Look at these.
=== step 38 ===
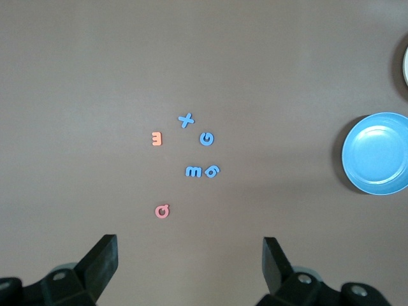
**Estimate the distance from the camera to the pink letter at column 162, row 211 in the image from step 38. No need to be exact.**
The pink letter at column 162, row 211 in the image from step 38 sits about 0.62m away.

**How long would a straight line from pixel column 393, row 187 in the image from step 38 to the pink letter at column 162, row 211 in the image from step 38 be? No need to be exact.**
The distance is about 0.57m.

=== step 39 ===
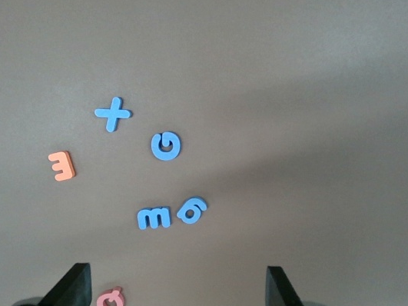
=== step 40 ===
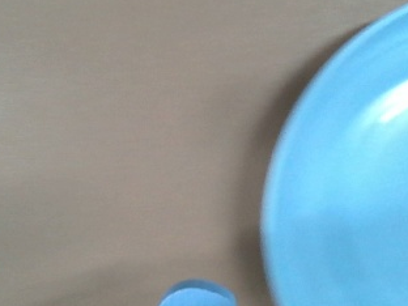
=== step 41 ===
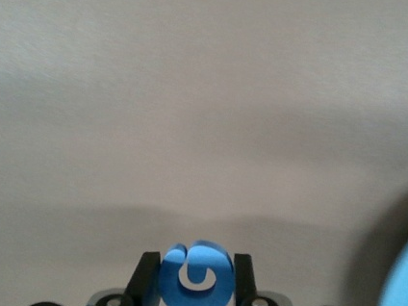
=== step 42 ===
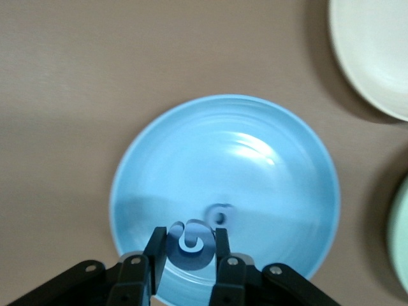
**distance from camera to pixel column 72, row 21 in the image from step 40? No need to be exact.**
Approximately 0.23m.

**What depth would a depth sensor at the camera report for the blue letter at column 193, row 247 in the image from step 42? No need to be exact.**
About 0.15m.

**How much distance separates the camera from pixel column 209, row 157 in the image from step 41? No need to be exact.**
It's about 0.21m away.

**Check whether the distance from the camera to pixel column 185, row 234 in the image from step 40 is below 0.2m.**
No

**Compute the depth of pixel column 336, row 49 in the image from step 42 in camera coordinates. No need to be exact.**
The camera is 0.21m from pixel column 336, row 49 in the image from step 42.

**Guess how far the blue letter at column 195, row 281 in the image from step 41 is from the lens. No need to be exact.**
Somewhere near 0.15m.

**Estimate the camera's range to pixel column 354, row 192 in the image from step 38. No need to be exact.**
Roughly 0.62m from the viewpoint.

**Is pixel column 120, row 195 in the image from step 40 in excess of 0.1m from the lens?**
Yes

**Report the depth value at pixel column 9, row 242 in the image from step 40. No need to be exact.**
That's 0.23m.

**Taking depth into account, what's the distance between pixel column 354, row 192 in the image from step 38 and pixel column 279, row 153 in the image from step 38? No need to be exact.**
Around 0.22m.

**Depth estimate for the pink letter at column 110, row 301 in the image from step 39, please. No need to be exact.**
That's 0.36m.

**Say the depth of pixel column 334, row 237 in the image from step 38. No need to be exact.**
The camera is 0.62m from pixel column 334, row 237 in the image from step 38.

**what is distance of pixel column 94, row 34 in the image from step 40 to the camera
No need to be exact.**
Roughly 0.23m.

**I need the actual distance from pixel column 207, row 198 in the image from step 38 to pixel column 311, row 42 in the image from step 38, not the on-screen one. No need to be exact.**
My estimate is 0.45m.

